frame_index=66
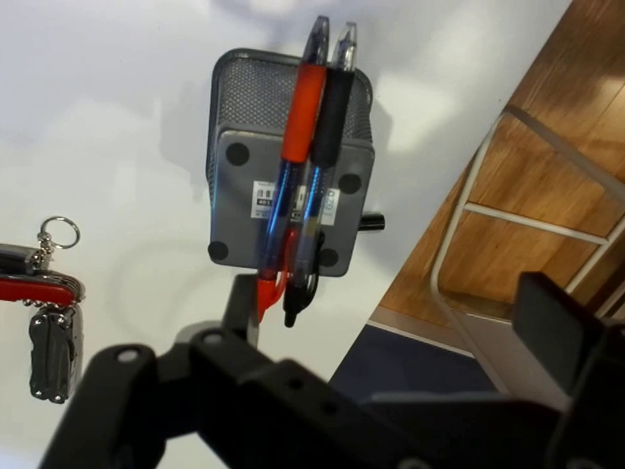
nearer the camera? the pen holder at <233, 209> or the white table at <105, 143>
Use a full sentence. Of the pen holder at <233, 209> and the white table at <105, 143>, nearest the camera position is the pen holder.
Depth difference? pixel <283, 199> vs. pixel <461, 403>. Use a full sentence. Compared with pixel <461, 403>, pixel <283, 199> is farther from the lens by 110 millimetres.
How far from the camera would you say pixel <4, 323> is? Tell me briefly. Pixel <4, 323> appears at a camera distance of 379 millimetres.
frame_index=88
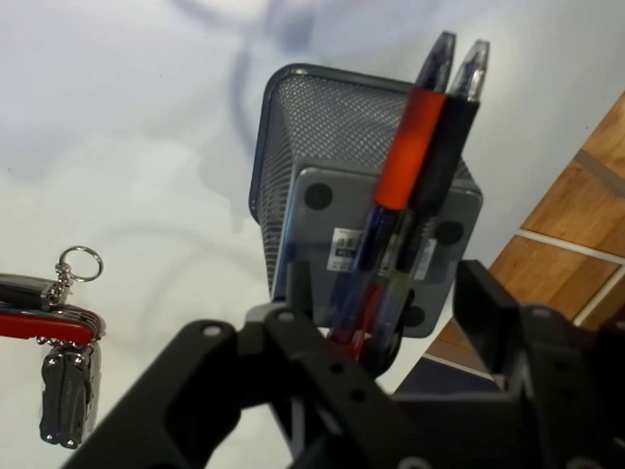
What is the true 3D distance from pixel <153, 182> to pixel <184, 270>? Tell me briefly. Pixel <153, 182> and pixel <184, 270> sit about 63 millimetres from each other.
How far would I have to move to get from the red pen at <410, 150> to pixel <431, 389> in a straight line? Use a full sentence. As the crow flies, the red pen at <410, 150> to pixel <431, 389> is 1161 millimetres.
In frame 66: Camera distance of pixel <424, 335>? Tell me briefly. The range from the camera to pixel <424, 335> is 1326 millimetres.
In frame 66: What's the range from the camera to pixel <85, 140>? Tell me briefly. The z-distance from the camera to pixel <85, 140> is 307 millimetres.
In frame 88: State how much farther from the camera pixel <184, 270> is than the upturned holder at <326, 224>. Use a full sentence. The camera's distance to pixel <184, 270> is greater than its distance to the upturned holder at <326, 224> by 139 millimetres.
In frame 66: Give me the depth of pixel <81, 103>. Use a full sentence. Seen from the camera, pixel <81, 103> lies at a depth of 296 millimetres.
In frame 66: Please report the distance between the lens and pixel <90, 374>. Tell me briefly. The camera is separated from pixel <90, 374> by 99 millimetres.
